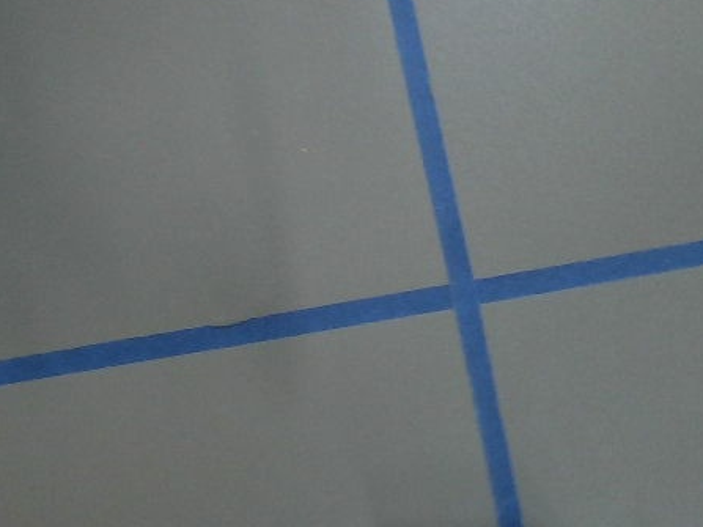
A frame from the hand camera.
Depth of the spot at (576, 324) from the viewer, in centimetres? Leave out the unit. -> 28.9
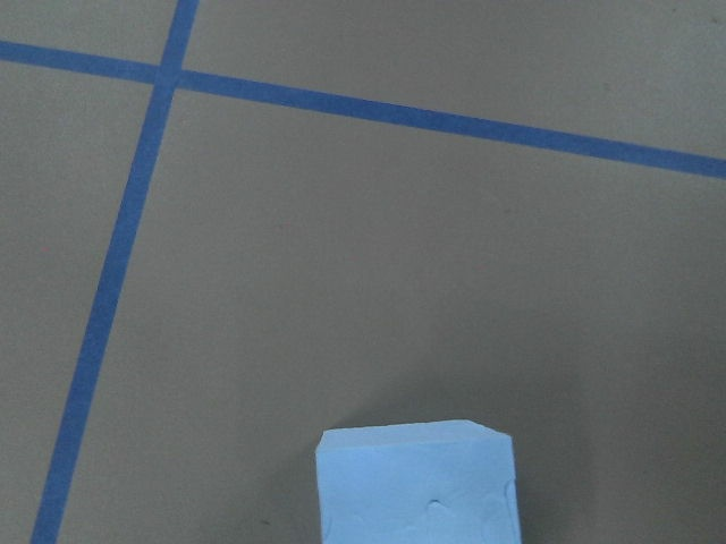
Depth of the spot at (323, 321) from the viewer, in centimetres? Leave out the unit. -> 22.8
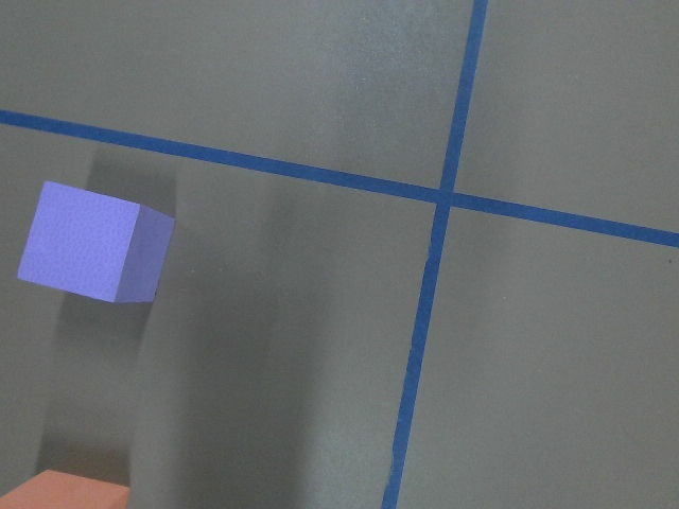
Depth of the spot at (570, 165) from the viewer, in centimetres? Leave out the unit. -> 34.6
